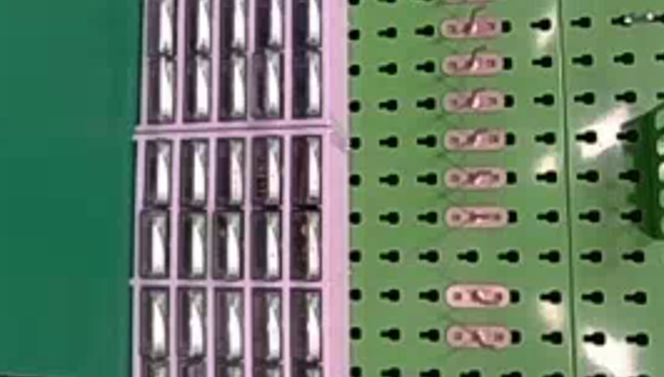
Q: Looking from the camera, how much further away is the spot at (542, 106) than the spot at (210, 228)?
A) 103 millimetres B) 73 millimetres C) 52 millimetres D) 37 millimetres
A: A)
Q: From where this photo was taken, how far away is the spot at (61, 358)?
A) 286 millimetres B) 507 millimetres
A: B)
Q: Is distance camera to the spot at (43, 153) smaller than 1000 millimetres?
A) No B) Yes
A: B)
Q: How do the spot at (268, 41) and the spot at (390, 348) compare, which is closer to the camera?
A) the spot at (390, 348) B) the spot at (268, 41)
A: B)
